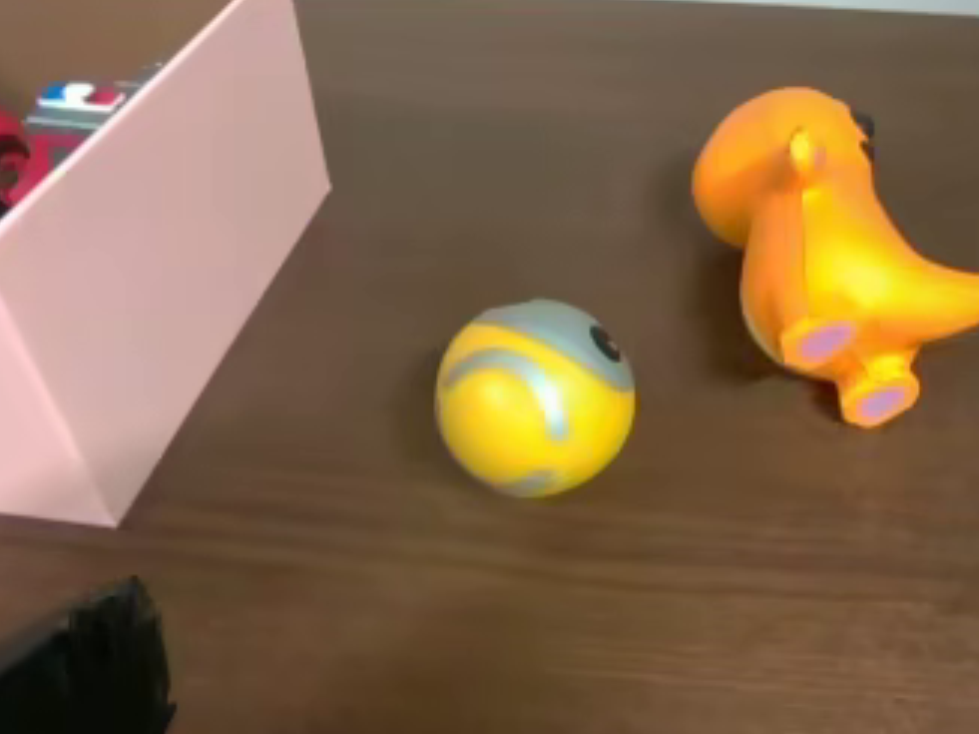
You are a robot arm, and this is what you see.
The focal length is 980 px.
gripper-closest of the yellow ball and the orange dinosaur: The yellow ball.
